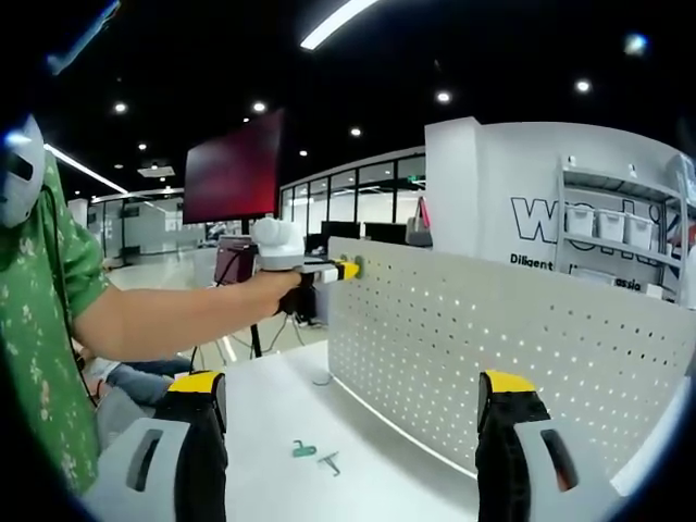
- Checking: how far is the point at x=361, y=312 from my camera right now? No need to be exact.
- About 18 inches.
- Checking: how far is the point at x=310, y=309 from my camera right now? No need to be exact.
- About 106 inches.
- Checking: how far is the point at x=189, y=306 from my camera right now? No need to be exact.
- About 9 inches.
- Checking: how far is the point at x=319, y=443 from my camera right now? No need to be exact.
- About 14 inches.
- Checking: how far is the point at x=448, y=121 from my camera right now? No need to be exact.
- About 87 inches.
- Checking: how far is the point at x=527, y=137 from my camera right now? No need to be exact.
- About 67 inches.
